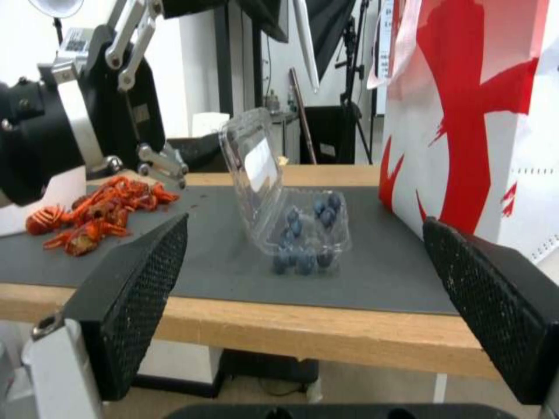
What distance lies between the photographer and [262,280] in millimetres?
306

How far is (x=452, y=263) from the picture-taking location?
0.099 metres

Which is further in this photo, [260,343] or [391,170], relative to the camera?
[391,170]

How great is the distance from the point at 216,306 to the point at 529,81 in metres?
0.292

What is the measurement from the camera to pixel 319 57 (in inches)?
51.57

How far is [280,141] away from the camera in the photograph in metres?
1.900

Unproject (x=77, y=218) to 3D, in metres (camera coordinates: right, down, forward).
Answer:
(-0.336, 0.010, 0.461)

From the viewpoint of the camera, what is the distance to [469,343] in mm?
211

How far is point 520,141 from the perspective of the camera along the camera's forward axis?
0.214 meters

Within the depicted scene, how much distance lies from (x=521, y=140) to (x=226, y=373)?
1.265 m

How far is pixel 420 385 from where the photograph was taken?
3.926 ft

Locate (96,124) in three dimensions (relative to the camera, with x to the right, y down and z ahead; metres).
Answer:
(-0.141, -0.050, 0.213)

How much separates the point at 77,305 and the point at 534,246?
305 millimetres

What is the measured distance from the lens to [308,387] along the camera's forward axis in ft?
3.846

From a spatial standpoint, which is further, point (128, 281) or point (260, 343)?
point (260, 343)

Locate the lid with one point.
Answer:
(251, 160)

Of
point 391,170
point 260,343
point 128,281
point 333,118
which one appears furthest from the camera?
point 333,118

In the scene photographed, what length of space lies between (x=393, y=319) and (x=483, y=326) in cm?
16.5
